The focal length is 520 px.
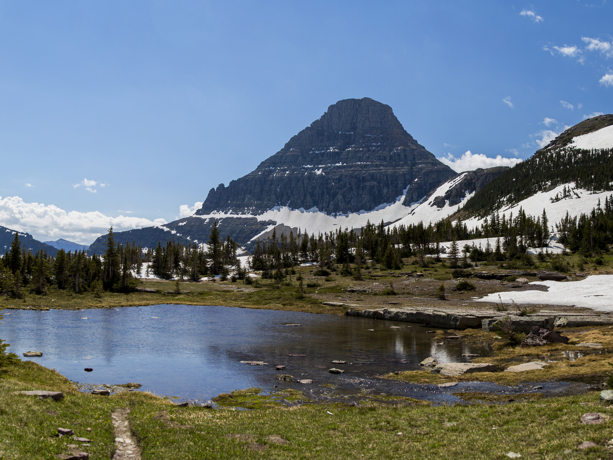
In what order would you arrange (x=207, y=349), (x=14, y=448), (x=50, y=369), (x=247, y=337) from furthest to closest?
(x=247, y=337)
(x=207, y=349)
(x=50, y=369)
(x=14, y=448)

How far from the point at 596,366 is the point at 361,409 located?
2314 cm

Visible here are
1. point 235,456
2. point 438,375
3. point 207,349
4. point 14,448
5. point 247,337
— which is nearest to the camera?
point 14,448

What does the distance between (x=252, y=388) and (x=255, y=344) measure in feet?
74.8

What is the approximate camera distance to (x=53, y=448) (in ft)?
51.5

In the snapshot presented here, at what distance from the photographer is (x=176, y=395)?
34822 millimetres

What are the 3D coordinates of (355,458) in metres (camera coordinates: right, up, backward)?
(1.49, -7.86, -18.65)

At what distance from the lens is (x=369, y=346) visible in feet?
199

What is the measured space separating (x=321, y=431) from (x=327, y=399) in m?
12.0

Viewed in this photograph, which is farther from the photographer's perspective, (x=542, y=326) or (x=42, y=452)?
(x=542, y=326)

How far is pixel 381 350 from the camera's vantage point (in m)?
57.8

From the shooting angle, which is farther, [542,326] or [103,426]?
[542,326]

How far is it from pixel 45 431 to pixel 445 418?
1685 centimetres

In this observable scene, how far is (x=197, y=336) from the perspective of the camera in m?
63.8

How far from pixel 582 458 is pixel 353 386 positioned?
22998 mm

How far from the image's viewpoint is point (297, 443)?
67.0 ft

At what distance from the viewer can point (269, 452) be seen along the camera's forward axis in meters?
19.0

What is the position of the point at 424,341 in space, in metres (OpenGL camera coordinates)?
(12.95, -13.20, -65.92)

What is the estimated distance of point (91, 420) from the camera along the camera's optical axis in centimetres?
2058

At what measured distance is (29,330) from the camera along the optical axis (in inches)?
2409

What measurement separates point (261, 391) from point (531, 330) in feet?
133

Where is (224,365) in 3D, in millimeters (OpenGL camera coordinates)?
(-7628, -12356, -46562)

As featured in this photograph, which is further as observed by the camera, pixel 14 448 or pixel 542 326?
pixel 542 326
